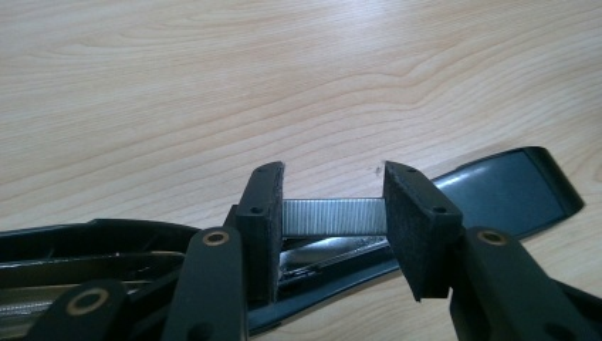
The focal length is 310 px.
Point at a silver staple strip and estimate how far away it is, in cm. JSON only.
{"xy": [314, 216], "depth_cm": 9.5}
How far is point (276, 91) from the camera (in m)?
0.22
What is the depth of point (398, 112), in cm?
21.5
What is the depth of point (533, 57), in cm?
23.8
